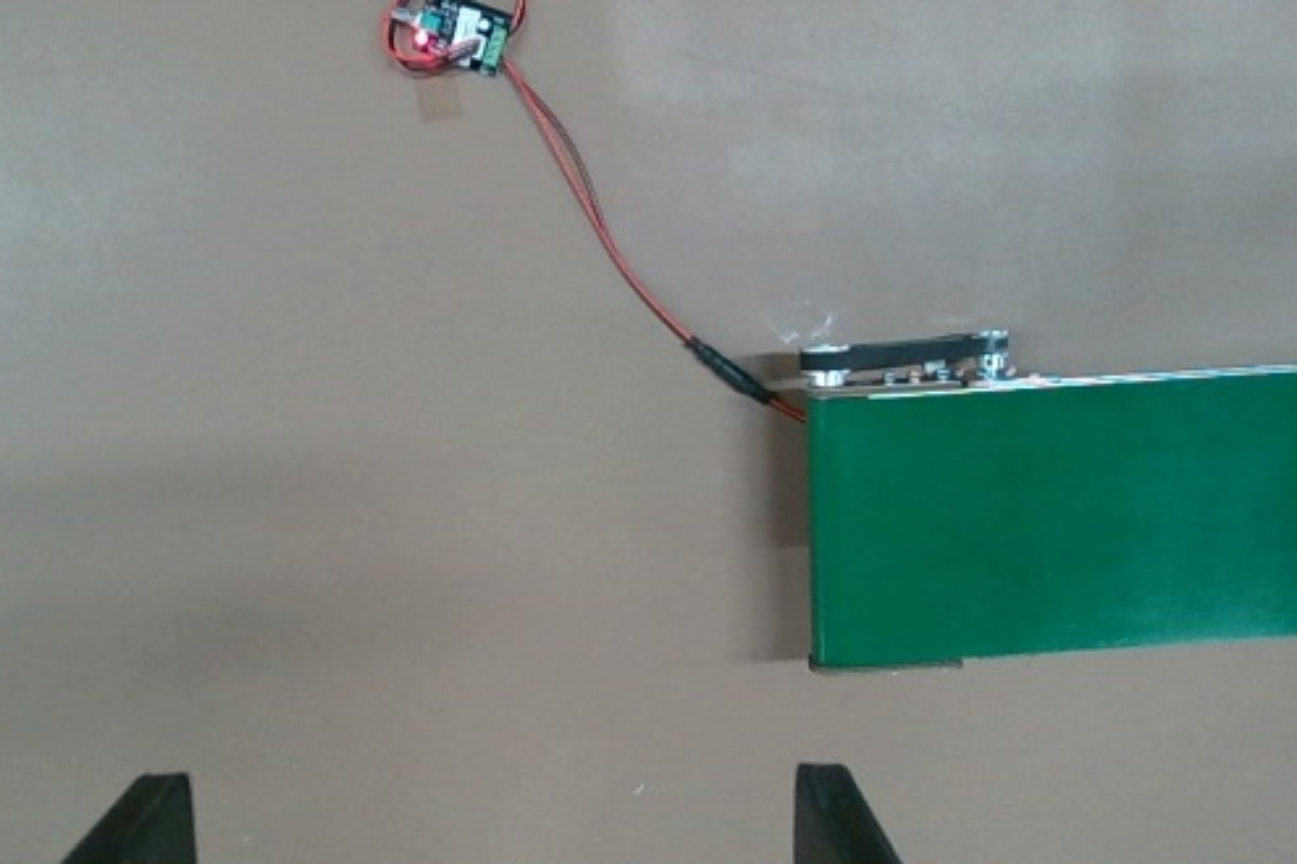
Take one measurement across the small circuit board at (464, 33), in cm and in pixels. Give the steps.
Real span: about 5.1 cm
Edge pixels: (415, 16), (502, 47)
Span in the image = sqrt((502 - 415)^2 + (47 - 16)^2) = 92 px
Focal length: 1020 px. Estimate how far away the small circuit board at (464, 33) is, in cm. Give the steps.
Distance = focal length * real span / span in the image = 1020 * 5.1 / 92 = 56.5 cm
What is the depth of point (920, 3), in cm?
57.3
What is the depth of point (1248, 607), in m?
0.550
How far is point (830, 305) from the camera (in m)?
0.597
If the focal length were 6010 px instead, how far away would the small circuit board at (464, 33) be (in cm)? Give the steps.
Distance = focal length * real span / span in the image = 6010 * 5.1 / 92 = 333.2 cm
